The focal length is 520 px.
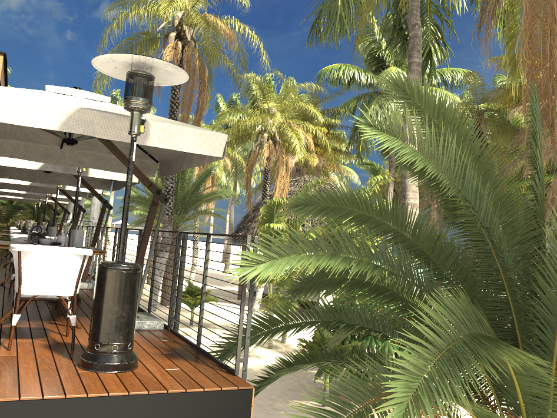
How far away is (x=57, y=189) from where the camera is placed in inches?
382

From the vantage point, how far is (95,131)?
4.09 m

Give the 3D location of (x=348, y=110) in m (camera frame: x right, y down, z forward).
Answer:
(3.91, -5.48, 28.95)

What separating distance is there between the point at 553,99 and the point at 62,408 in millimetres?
5506

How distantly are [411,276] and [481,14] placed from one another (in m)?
4.79

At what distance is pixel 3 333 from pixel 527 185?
2668 cm

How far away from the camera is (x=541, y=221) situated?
444 centimetres

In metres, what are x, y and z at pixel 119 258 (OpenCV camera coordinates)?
(-1.13, 0.35, 3.70)

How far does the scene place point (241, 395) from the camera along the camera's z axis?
345cm

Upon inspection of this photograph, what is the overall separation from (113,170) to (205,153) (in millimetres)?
2426

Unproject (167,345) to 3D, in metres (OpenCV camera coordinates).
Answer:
(-0.96, 1.18, 4.53)

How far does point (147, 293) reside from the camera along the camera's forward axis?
23896mm

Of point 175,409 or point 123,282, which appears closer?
point 175,409

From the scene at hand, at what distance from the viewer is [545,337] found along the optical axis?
149 inches

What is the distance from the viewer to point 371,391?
3.26 metres

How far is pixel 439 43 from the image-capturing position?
13524mm

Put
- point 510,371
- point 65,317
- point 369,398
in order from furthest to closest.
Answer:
point 65,317 → point 510,371 → point 369,398

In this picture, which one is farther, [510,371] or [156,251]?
[156,251]

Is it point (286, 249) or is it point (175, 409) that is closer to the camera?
point (175, 409)

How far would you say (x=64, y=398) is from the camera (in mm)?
2950

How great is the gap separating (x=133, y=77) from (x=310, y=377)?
8.93 m

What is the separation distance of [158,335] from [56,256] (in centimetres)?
138

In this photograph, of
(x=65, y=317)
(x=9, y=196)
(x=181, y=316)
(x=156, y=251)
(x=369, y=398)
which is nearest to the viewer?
(x=369, y=398)
